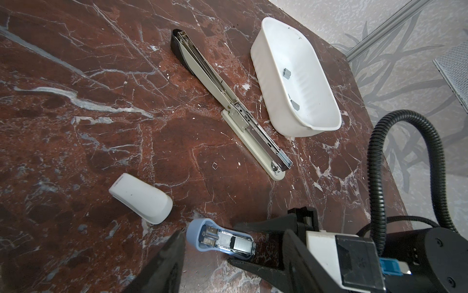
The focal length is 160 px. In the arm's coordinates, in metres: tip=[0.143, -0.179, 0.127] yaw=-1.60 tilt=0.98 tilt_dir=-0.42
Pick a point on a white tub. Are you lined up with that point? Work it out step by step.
White tub: at (266, 46)
Spot straight below the gripper: (188, 233)
Offset right in the image ~ 0.113 m
Offset up in the image ~ 0.298 m
Image right, in the arm's axes = (cos(yaw), sin(yaw)) = (cos(-1.60), sin(-1.60)) = (-0.029, -1.000)
Image up, in the arm's axes = (-sin(yaw), cos(yaw)) = (1.000, -0.029)
Move = offset right * image right + offset up * image up = 0.113 * (-0.029, -1.000) + 0.298 * (1.000, -0.029) = (0.295, -0.122) m
Goal = tip + move = (0.143, -0.179) + (0.295, -0.122) = (0.438, -0.301) m
Distance to move = sqrt(0.295**2 + (-0.122)**2) = 0.319 m
Lined up (within 0.02 m)? 0.319 >= 0.02, so no
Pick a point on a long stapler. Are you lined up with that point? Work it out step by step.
Long stapler: at (228, 101)
Spot straight below the gripper: (188, 233)
Offset right in the image ~ 0.049 m
Offset up in the image ~ 0.175 m
Image right, in the arm's axes = (cos(yaw), sin(yaw)) = (cos(-1.60), sin(-1.60)) = (-0.029, -1.000)
Image up, in the arm's axes = (-sin(yaw), cos(yaw)) = (1.000, -0.029)
Move = offset right * image right + offset up * image up = 0.049 * (-0.029, -1.000) + 0.175 * (1.000, -0.029) = (0.174, -0.054) m
Goal = tip + move = (0.143, -0.179) + (0.174, -0.054) = (0.317, -0.233) m
Distance to move = sqrt(0.174**2 + (-0.054)**2) = 0.182 m
Lined up (within 0.02 m)? 0.182 >= 0.02, so no
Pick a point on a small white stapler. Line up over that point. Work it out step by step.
Small white stapler: at (140, 200)
Spot straight below the gripper: (188, 233)
Offset right in the image ~ -0.047 m
Offset up in the image ~ 0.028 m
Image right, in the arm's axes = (cos(yaw), sin(yaw)) = (cos(-1.60), sin(-1.60)) = (-0.029, -1.000)
Image up, in the arm's axes = (-sin(yaw), cos(yaw)) = (1.000, -0.029)
Move = offset right * image right + offset up * image up = -0.047 * (-0.029, -1.000) + 0.028 * (1.000, -0.029) = (0.029, 0.046) m
Goal = tip + move = (0.143, -0.179) + (0.029, 0.046) = (0.172, -0.133) m
Distance to move = sqrt(0.029**2 + 0.046**2) = 0.054 m
Already lined up (within 0.02 m)? 0.054 >= 0.02, so no
